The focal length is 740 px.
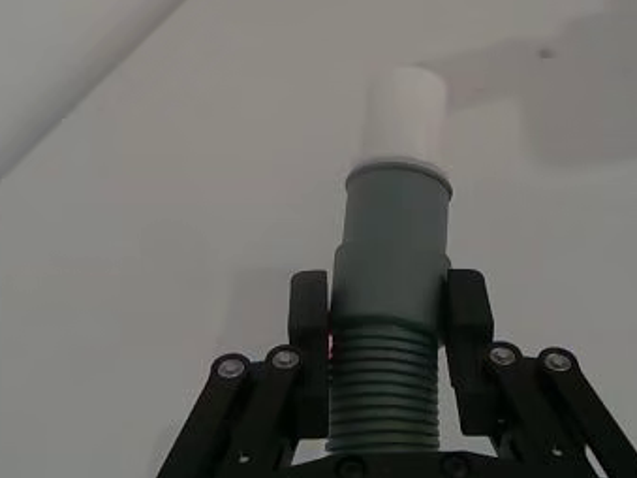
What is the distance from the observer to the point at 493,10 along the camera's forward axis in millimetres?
323

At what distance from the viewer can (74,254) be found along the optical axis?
32.1cm

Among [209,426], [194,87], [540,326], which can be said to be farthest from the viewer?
[194,87]

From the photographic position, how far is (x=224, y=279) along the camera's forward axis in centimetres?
29.5

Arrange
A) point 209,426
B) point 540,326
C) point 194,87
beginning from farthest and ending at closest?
point 194,87 > point 540,326 > point 209,426

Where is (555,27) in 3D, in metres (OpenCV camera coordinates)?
(0.102, -0.091, 0.309)

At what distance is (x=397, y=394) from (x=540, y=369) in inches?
1.11

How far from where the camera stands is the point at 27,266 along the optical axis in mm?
324

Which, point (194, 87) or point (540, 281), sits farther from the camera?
point (194, 87)

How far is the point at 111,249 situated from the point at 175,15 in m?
0.13

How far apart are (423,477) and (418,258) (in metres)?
0.06

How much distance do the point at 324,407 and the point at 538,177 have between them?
166 millimetres

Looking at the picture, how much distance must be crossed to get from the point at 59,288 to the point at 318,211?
113 mm

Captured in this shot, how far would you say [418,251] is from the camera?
0.16m

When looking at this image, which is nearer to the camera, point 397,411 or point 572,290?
point 397,411

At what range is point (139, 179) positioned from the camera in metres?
0.33

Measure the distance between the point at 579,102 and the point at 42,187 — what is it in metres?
0.24

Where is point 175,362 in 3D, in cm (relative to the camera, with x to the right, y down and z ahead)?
(-5.3, 4.6, 28.1)

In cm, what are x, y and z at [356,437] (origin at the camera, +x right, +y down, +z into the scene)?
(0.8, 3.9, 14.6)

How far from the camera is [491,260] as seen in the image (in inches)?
10.40

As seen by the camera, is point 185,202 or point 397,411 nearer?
point 397,411

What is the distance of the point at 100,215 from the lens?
32.9cm

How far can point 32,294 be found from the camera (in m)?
0.32
